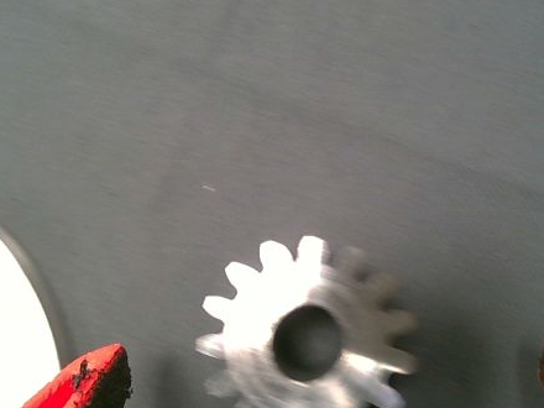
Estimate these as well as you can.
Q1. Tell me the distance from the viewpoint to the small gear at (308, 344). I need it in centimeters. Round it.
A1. 11 cm.

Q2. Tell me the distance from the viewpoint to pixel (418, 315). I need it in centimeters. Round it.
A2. 12 cm.

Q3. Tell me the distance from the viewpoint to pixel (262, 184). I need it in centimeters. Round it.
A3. 13 cm.

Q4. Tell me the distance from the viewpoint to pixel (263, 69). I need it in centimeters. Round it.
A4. 13 cm.

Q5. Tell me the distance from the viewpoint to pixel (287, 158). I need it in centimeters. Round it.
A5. 13 cm.

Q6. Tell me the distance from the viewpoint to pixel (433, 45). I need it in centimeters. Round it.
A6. 13 cm.

